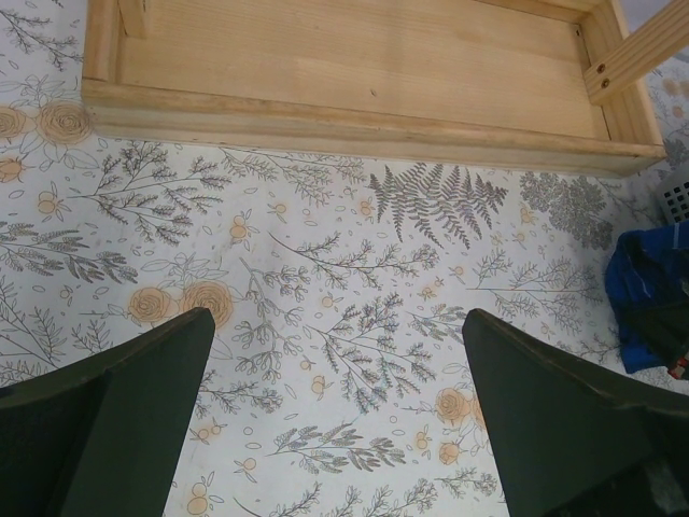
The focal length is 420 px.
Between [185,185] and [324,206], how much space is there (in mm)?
117

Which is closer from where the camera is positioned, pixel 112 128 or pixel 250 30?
pixel 112 128

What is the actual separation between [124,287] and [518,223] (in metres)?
0.373

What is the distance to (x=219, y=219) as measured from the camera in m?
0.341

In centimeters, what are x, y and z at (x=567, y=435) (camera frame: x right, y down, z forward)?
(4.3, 3.4, 8.2)

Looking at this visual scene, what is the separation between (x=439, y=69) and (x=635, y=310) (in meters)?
0.322

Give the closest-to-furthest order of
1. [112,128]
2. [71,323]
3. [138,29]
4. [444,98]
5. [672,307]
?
[71,323] → [112,128] → [138,29] → [672,307] → [444,98]

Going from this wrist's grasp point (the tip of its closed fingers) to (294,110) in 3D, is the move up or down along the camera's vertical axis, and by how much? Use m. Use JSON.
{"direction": "up", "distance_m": 0.140}

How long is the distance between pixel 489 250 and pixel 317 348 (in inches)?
7.92

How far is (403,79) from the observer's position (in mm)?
432

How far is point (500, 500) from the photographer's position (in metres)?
0.353

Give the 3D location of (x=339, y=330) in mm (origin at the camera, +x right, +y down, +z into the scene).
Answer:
(-6, 54, 349)

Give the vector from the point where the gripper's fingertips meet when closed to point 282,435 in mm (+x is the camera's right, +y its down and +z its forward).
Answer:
(-45, 110, 164)

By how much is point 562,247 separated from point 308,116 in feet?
0.996

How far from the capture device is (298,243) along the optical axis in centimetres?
35.7

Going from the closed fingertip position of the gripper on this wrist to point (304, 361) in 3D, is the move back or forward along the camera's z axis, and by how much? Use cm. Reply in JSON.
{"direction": "forward", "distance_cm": 18.3}

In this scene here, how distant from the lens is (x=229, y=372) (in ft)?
1.029

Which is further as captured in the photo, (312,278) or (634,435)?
(312,278)

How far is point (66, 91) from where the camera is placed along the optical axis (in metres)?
0.330

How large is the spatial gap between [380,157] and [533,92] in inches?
9.01

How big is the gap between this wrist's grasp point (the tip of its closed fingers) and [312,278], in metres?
0.205

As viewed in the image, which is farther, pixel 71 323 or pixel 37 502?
pixel 71 323

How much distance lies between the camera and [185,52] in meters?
0.365

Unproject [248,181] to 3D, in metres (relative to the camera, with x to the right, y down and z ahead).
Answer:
(-0.085, -0.071, 0.358)

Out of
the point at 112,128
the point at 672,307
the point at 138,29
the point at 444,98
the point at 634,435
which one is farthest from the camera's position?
the point at 444,98

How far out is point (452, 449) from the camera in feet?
1.154

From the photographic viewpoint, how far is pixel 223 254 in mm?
335
